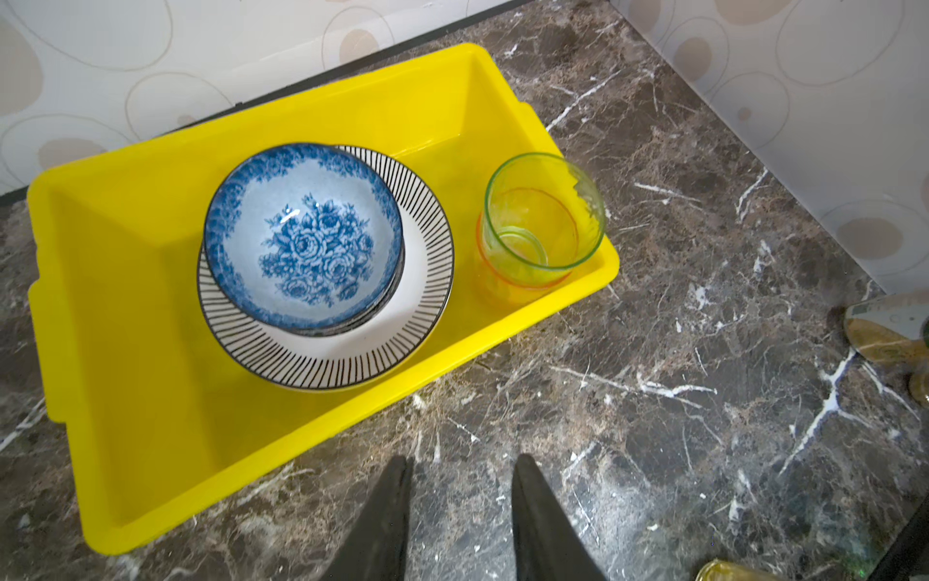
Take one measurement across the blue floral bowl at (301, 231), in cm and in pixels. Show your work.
True span ≈ 12.1 cm
Edge pixels: (209, 207), (402, 268)
Span in pixels = √((402 − 209)² + (268 − 207)²) = 202 px
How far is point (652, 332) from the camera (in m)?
0.344
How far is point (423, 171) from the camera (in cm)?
36.8
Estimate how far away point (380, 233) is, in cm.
24.7
